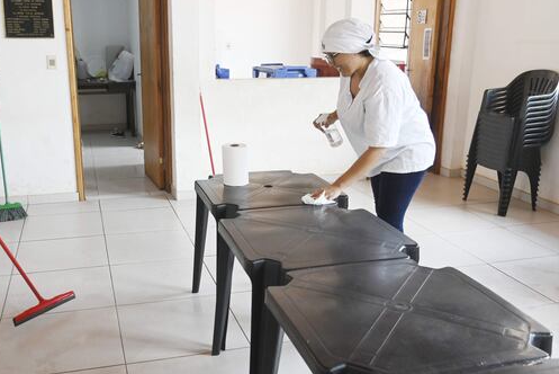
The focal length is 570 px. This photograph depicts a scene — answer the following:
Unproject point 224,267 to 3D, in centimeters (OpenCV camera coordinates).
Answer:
(-24, 35, 247)

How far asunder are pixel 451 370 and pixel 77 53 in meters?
8.19

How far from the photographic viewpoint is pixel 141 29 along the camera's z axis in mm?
5817

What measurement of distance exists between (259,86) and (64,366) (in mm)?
3546

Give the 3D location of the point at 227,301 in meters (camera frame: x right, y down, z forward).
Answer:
(-0.23, 0.51, 2.53)

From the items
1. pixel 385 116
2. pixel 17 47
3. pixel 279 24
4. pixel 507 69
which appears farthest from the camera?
pixel 279 24

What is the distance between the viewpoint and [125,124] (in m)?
8.75

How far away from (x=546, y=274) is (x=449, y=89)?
2.80 metres

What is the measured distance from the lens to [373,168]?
276 centimetres

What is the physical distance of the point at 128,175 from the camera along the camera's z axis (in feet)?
19.7

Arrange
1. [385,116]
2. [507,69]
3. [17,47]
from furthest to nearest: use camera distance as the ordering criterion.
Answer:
[507,69] → [17,47] → [385,116]

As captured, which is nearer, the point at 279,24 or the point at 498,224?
the point at 498,224

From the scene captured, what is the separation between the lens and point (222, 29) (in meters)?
7.46

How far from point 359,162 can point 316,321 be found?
118cm

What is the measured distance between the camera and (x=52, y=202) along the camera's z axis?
496 cm

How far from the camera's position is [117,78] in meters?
8.08

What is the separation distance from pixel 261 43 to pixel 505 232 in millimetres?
4302

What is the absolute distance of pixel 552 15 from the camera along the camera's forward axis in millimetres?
4942

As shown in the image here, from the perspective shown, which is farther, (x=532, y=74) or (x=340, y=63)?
(x=532, y=74)

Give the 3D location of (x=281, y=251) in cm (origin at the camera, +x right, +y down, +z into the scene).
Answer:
(1, 22, 190)

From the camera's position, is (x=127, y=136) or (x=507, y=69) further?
(x=127, y=136)

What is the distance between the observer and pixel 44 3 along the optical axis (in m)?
4.57

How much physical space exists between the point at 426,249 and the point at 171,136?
2.45 m
